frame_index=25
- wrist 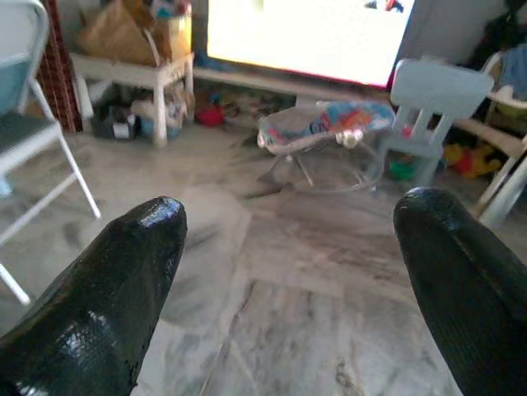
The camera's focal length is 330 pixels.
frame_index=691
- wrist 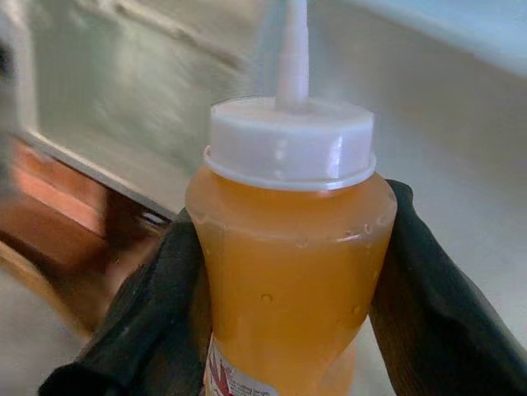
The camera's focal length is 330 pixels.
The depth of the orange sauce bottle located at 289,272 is 0.060 m.
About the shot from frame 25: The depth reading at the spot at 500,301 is 0.062 m.
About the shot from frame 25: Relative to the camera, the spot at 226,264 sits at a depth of 1.126 m.
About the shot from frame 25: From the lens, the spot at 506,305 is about 0.061 m away.
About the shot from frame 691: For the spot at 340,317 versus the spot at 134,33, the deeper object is the spot at 134,33.
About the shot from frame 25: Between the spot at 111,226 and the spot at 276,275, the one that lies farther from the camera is the spot at 276,275.
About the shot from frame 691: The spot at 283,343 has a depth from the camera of 0.072 m.
